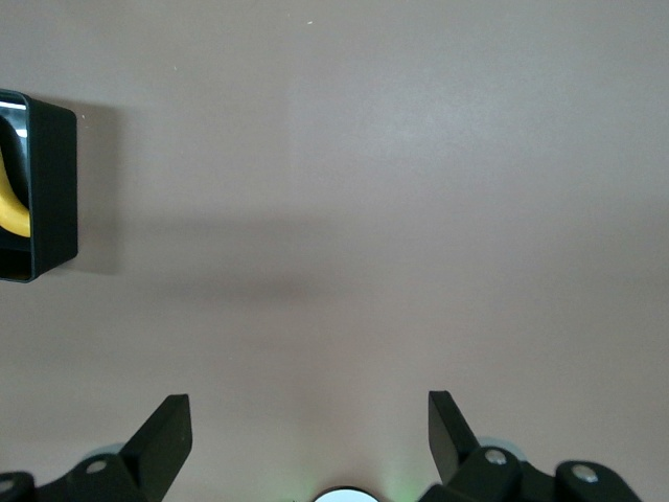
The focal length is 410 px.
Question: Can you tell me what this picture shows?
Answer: A robot's black gripper fingers reach in at the bottom over a plain greyish surface, with a dark open container holding a curved yellow object, likely a banana, at the left edge.

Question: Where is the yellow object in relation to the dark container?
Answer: The yellow object is inside the dark container.

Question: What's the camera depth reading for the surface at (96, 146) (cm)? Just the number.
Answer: 59.0

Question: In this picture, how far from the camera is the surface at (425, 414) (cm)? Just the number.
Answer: 66.2

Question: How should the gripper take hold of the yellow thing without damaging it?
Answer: Gently, with a light grip.

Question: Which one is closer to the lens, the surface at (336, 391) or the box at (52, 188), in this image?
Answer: box at (52, 188)

